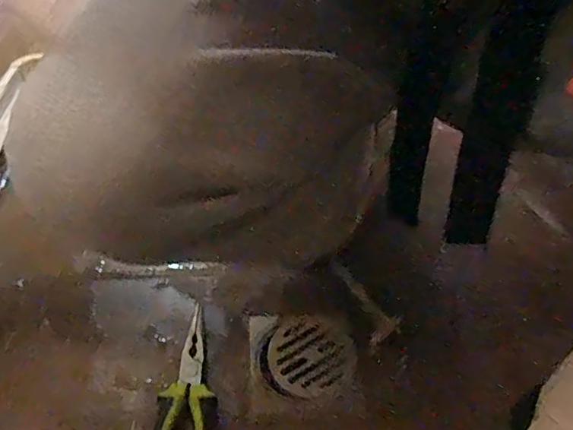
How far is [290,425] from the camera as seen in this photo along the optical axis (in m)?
0.456

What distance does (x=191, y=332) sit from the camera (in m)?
0.478

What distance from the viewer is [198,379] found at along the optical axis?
44.0 centimetres

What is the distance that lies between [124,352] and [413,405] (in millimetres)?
278

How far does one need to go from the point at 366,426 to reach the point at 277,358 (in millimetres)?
106

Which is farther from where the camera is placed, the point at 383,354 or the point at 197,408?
the point at 383,354

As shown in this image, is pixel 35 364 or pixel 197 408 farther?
pixel 35 364

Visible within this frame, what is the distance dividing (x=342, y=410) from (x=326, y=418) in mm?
16

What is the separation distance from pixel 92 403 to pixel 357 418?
240mm

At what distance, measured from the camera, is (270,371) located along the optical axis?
486 millimetres

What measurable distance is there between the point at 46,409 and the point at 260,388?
19.2cm

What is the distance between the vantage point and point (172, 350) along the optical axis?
0.478m

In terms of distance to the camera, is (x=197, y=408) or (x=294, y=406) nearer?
(x=197, y=408)

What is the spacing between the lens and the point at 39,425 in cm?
43.5

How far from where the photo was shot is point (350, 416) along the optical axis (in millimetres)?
453

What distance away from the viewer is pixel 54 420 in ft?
1.437

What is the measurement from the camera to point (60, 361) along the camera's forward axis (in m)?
0.475

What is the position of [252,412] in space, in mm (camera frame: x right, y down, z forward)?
(-31, 184, 462)

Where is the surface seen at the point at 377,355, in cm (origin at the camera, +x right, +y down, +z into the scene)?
(8.8, 13.7, 48.4)

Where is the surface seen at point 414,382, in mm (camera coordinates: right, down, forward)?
(118, 155, 459)

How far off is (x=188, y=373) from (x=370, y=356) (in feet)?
0.571
